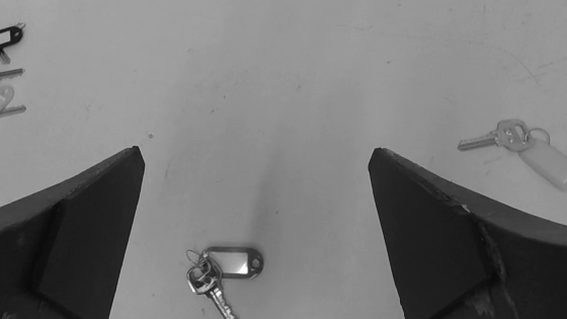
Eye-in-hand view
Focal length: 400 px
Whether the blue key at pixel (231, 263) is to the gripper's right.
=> No.
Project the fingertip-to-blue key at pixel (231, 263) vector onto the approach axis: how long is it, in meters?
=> 0.017
